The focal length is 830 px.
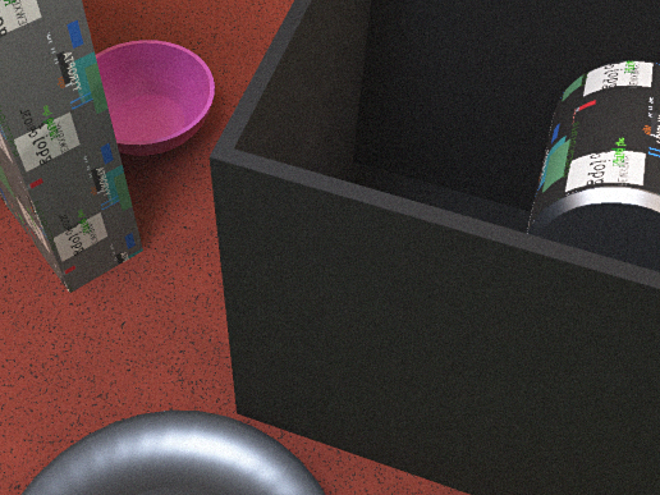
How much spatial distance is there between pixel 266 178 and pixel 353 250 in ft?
0.137

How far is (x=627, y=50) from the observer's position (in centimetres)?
42.4

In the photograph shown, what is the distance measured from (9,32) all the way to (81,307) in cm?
19.6

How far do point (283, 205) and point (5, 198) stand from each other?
0.296 meters

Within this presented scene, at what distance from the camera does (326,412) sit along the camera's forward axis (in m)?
0.416

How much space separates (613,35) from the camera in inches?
16.52

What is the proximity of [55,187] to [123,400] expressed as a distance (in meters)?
0.125

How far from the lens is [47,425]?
17.67 inches

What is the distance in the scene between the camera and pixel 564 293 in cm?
27.4

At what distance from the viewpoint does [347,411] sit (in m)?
0.407

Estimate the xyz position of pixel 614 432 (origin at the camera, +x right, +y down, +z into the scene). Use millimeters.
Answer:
(114, 75, 337)

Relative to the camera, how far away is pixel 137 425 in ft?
1.433

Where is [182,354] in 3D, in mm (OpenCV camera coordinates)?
(-86, 62, 477)

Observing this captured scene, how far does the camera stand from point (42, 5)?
0.343 meters

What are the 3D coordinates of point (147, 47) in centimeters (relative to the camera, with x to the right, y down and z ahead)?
(-12.7, -13.9, 57.3)

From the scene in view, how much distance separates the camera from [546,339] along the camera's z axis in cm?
29.9

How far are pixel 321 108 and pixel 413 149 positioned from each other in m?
0.140
